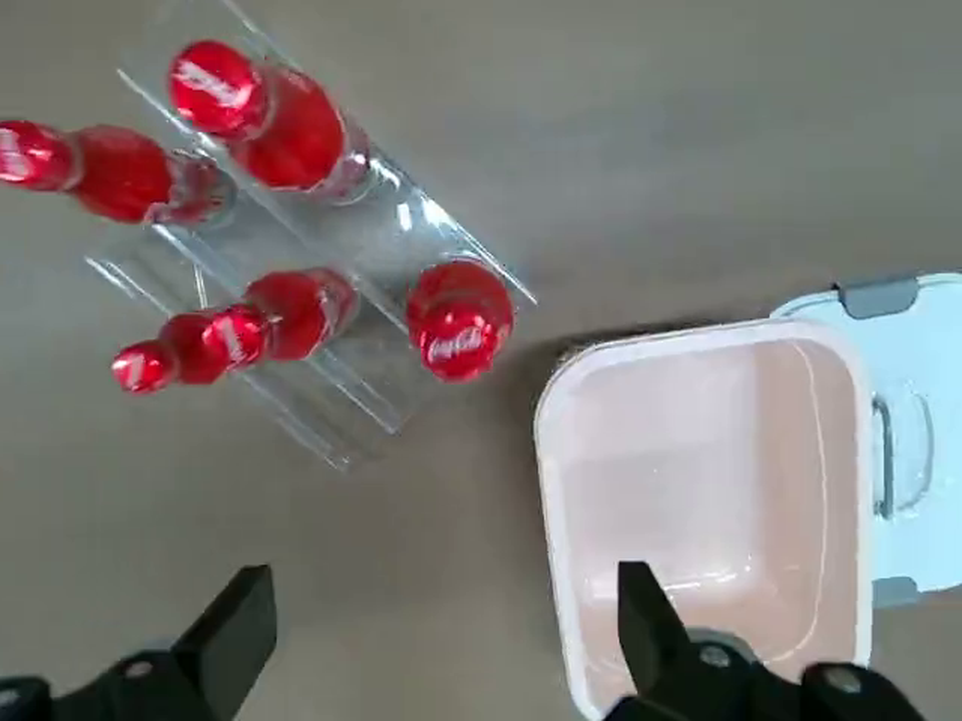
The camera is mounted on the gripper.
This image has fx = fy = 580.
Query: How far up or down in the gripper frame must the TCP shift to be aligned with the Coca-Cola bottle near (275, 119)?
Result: Up 0.136 metres
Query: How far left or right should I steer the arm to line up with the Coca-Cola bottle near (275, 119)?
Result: Left 0.067 metres
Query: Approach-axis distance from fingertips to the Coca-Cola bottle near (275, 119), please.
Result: Around 0.072 metres
